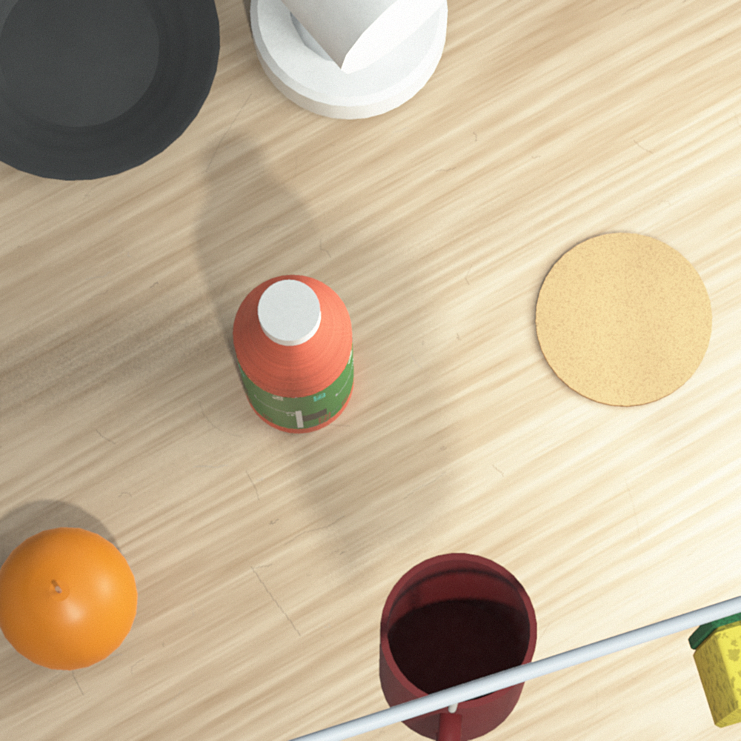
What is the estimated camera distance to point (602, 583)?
5.687ft

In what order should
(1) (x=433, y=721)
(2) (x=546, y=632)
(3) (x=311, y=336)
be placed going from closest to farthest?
(1) (x=433, y=721), (3) (x=311, y=336), (2) (x=546, y=632)

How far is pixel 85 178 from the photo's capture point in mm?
1754

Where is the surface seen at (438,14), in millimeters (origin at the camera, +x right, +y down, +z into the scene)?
(37, -192, 1755)

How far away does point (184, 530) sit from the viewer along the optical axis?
174.0 cm

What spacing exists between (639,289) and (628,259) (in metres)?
0.017

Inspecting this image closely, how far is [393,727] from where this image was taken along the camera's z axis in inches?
67.72

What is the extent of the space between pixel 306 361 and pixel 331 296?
0.128 ft

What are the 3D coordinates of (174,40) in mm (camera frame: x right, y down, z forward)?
(-107, -180, 1780)

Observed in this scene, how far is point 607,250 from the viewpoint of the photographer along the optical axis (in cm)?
176.3

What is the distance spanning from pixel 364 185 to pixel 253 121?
0.071 meters

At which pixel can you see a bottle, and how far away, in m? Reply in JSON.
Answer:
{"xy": [295, 353], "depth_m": 1.596}

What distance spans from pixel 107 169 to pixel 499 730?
36.7 centimetres

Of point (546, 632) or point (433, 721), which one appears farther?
point (546, 632)

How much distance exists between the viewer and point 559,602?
1732 mm

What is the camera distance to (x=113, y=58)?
1.783 m

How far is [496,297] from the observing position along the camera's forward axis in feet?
5.782

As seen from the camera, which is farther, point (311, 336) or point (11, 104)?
point (11, 104)
